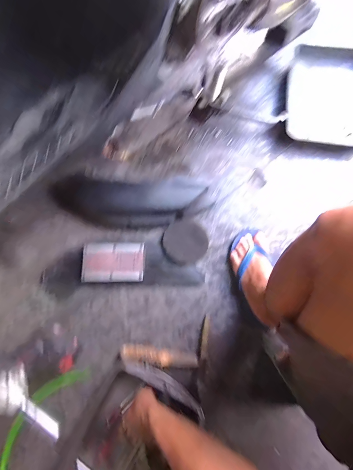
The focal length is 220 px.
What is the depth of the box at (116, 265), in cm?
62.6
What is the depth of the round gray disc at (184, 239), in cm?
64.1
